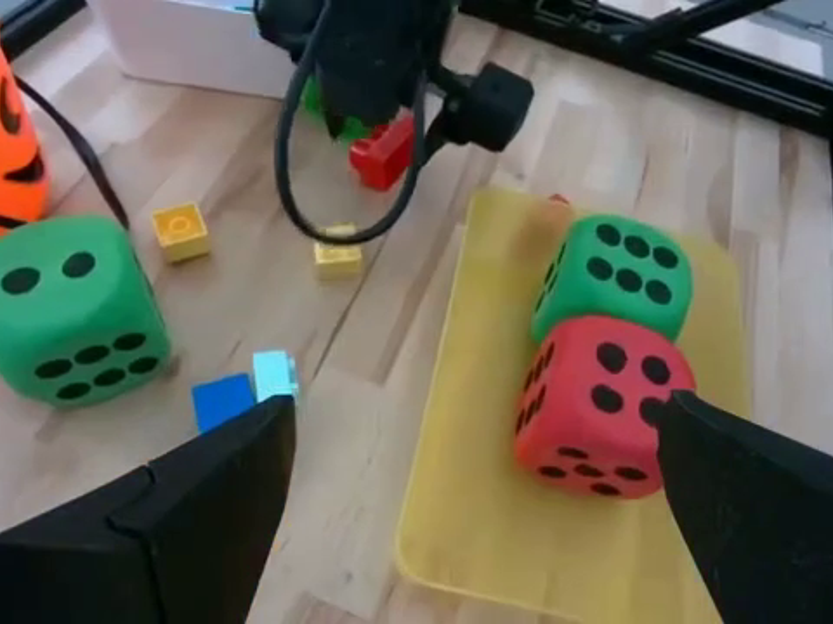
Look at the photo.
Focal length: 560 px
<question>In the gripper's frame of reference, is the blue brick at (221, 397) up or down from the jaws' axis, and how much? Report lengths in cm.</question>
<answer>10 cm down</answer>
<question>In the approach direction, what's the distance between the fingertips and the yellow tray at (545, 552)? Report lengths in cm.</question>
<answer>17 cm</answer>
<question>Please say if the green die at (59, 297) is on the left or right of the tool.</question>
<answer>Left</answer>
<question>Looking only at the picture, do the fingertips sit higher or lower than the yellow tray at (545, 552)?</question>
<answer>Higher</answer>
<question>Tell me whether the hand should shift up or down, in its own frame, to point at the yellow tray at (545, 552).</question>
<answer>Down</answer>
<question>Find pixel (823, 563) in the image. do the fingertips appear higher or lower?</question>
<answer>Higher</answer>
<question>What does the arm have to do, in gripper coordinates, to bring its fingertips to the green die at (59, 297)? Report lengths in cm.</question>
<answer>19 cm to the left, then 3 cm down, then 17 cm forward</answer>
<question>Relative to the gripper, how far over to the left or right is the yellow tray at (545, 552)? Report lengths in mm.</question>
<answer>62 mm to the right</answer>
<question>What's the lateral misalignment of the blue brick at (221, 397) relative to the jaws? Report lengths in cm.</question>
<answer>12 cm to the left</answer>
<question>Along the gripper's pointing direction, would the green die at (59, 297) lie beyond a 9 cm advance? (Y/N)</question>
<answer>Y</answer>
